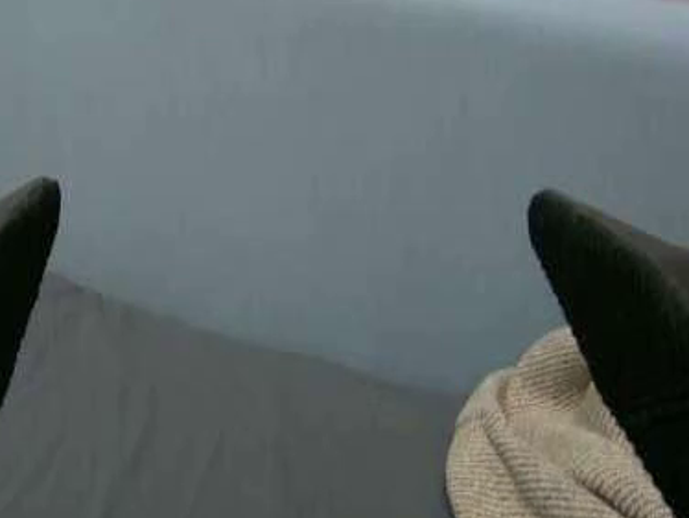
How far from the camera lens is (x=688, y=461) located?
0.332 ft

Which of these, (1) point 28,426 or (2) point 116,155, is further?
(2) point 116,155

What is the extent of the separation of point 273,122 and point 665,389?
644 mm

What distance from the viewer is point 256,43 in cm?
69.7

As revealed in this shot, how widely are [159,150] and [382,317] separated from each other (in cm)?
32.2

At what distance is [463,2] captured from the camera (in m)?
0.69

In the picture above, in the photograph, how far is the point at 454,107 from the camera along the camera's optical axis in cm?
71.2

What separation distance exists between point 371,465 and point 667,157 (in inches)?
16.59

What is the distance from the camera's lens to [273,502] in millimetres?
510

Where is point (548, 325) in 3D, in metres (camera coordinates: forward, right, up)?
(0.767, 0.236, -0.057)

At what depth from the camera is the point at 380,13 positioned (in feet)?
2.26

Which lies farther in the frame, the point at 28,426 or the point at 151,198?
the point at 151,198

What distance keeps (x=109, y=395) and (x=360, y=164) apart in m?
0.35

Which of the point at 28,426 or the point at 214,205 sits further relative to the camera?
the point at 214,205

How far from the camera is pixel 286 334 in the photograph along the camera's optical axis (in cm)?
77.9

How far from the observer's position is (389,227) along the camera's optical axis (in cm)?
74.5

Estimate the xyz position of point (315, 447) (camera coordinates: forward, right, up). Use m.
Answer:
(0.587, -0.030, -0.134)

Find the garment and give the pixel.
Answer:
(562, 500)
